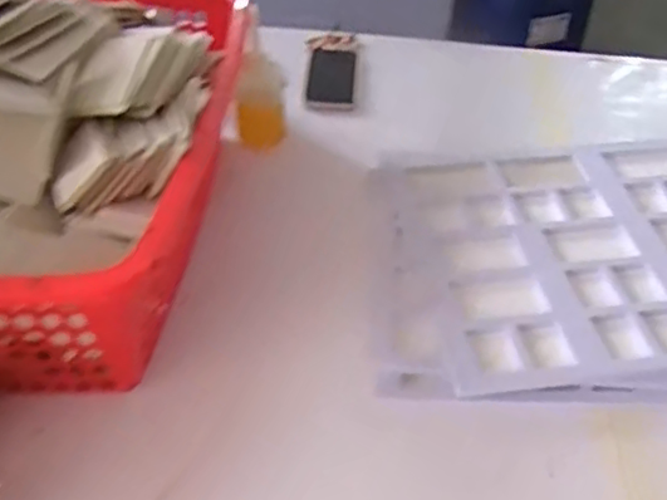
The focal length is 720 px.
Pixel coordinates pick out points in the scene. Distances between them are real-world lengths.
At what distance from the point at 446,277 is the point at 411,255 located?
1.91 inches

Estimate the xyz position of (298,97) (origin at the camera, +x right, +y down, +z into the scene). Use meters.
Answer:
(-0.049, -0.214, 1.008)

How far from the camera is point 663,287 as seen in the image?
0.71 meters

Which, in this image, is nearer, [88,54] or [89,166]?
[89,166]

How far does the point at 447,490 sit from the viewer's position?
56.8 centimetres

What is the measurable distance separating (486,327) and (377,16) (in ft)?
5.66

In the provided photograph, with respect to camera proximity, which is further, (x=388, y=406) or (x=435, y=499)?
(x=388, y=406)

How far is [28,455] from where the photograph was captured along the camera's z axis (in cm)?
59.2

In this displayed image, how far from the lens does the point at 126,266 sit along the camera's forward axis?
1.731ft

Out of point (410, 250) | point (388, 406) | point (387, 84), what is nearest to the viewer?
point (388, 406)

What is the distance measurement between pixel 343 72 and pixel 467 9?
142.8 centimetres

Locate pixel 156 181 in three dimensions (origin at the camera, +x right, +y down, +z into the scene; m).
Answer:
(-0.152, -0.059, 0.620)

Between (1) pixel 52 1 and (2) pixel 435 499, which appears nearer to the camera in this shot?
(2) pixel 435 499

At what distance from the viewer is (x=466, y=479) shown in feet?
1.88

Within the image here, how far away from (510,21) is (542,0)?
0.11 m

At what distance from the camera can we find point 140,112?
633 mm

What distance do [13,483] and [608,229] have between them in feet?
2.04

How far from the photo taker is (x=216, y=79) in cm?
75.2

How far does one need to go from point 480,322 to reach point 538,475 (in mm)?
152

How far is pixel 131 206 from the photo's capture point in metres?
0.62

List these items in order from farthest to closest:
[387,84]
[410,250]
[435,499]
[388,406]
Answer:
[387,84], [410,250], [388,406], [435,499]

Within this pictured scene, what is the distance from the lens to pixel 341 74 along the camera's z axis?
1.05 metres

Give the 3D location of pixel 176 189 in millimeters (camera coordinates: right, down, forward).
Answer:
(-125, -49, 576)
